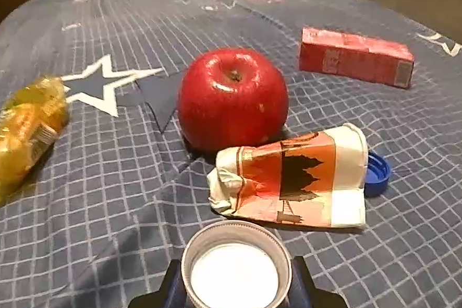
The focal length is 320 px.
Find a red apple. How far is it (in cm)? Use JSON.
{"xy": [233, 98], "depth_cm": 18.5}
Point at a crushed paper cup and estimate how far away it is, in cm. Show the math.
Location: (288, 182)
Opposite edges: (208, 176), (365, 176)
Span in the image = 365 - 208 = 157 px
Actual span ≈ 8.5 cm
Distance = focal length × actual span / span in the image = 320 × 8.5 / 157 = 17.3 cm
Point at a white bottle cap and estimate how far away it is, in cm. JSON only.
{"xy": [235, 281], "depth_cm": 11.3}
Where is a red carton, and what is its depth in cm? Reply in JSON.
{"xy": [355, 57], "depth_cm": 28.9}
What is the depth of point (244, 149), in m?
0.170
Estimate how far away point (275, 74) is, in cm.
19.6
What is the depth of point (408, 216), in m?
0.168
